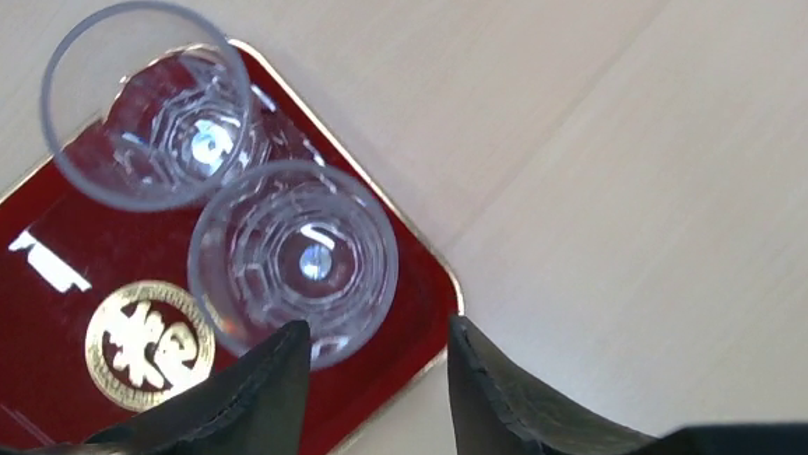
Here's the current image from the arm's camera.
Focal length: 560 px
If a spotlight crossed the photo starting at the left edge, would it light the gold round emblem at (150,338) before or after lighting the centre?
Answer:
before
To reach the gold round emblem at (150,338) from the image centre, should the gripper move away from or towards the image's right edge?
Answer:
away from
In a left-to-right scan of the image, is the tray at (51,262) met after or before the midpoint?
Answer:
before
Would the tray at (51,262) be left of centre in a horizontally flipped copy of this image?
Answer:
no
